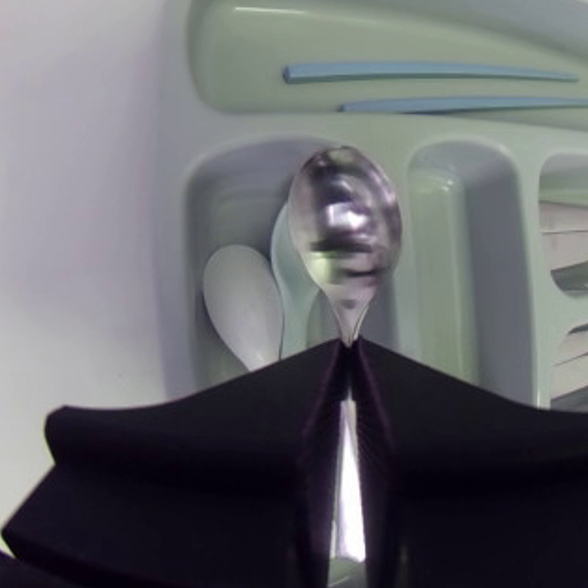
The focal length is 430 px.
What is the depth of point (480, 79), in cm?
19.3
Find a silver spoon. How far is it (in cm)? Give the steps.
Location: (343, 208)
Edges: (303, 264), (399, 214)
Size in pixels = √((399 - 303)² + (264 - 214)²) = 108 px
Physical size ≈ 2.8 cm
Depth = focal length × physical size / size in pixels = 430 × 2.8 / 108 = 11.1 cm
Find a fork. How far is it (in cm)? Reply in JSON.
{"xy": [585, 364], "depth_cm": 19.2}
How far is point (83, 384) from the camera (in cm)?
12.4
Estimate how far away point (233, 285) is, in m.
0.137
